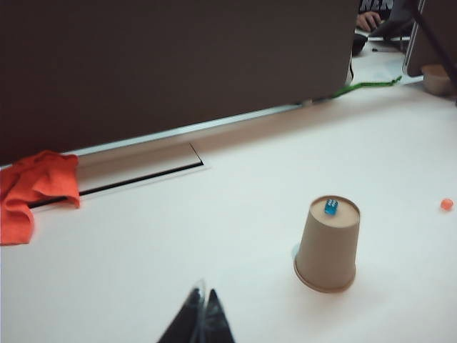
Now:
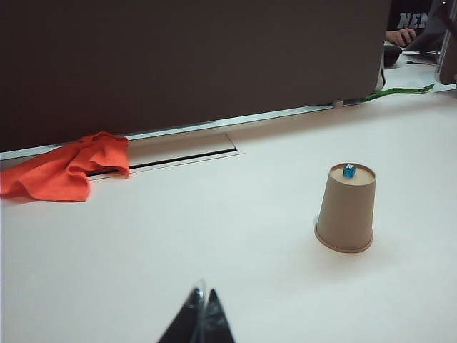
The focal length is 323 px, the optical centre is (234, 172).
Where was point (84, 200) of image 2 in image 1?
[27, 242]
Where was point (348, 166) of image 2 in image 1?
[330, 201]
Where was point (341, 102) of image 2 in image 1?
[310, 100]
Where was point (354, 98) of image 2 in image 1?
[324, 97]
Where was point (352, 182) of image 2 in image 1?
[334, 223]
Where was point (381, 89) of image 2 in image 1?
[350, 84]
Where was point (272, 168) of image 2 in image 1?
[243, 186]
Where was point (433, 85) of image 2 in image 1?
[400, 77]
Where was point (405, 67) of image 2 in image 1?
[370, 56]
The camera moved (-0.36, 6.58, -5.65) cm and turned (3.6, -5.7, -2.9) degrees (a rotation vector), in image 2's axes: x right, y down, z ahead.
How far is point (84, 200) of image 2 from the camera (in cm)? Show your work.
In image 1: (27, 242)
Lens distortion: small
With the camera's turn undone = (27, 242) rotated by (-3.6, 5.7, 2.9) degrees = (64, 250)
Disparity in y = 250 - 200 = 50 px
Pixels from centre = 250 - 172 = 78 px
Depth = (focal length · move down - pixels from centre · move ahead) / disparity = (323 · 6.58 - 78 · (-5.65)) / 50 = (2125.34 - (-440.7)) / 50 = 2566.04 / 50 = 51.3 cm
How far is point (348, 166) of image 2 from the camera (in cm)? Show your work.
In image 1: (330, 201)
Lens distortion: small
With the camera's turn undone = (330, 201) rotated by (-3.6, 5.7, 2.9) degrees = (365, 229)
Disparity in y = 229 - 166 = 63 px
Pixels from centre = 229 - 172 = 57 px
Depth = (focal length · move down - pixels from centre · move ahead) / disparity = (323 · 6.58 - 57 · (-5.65)) / 63 = (2125.34 - (-322.05)) / 63 = 2447.39 / 63 = 38.8 cm
